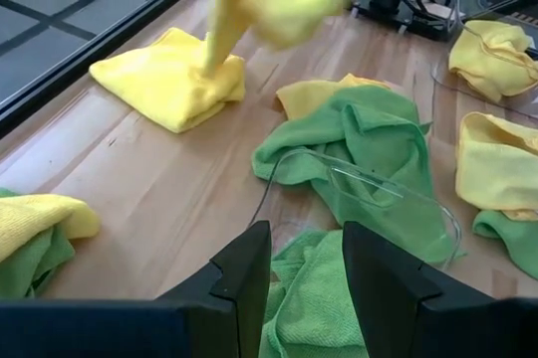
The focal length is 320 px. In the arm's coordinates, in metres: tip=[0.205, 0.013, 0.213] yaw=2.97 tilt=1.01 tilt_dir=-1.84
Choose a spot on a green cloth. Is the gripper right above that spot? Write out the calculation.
Green cloth: pixel (16, 278)
Spot straight below the gripper: (254, 356)
Error right in the picture ~ -0.188 m
Error up in the picture ~ 0.038 m
Picture right, in the arm's axes = (cos(yaw), sin(yaw)) = (cos(2.97), sin(2.97)) = (-0.985, 0.171)
Picture up, in the arm's axes = (-sin(yaw), cos(yaw)) = (-0.171, -0.985)
Move = error right * picture right + error up * picture up = -0.188 * (-0.985, 0.171) + 0.038 * (-0.171, -0.985) = (0.179, -0.070) m
Target = tip + move = (0.205, 0.013) + (0.179, -0.070) = (0.384, -0.057) m
Distance to move = sqrt(0.179**2 + (-0.070)**2) = 0.192 m
Lined up (within 0.02 m)? 0.192 >= 0.02, so no
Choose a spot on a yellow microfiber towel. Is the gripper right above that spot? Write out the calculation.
Yellow microfiber towel: pixel (528, 168)
Spot straight below the gripper: (254, 356)
Error right in the picture ~ 0.313 m
Error up in the picture ~ 0.194 m
Picture right, in the arm's axes = (cos(yaw), sin(yaw)) = (cos(2.97), sin(2.97)) = (-0.985, 0.171)
Picture up, in the arm's axes = (-sin(yaw), cos(yaw)) = (-0.171, -0.985)
Move = error right * picture right + error up * picture up = 0.313 * (-0.985, 0.171) + 0.194 * (-0.171, -0.985) = (-0.341, -0.138) m
Target = tip + move = (0.205, 0.013) + (-0.341, -0.138) = (-0.136, -0.125) m
Distance to move = sqrt((-0.341)**2 + (-0.138)**2) = 0.368 m
Lined up (within 0.02 m)? 0.368 >= 0.02, so no
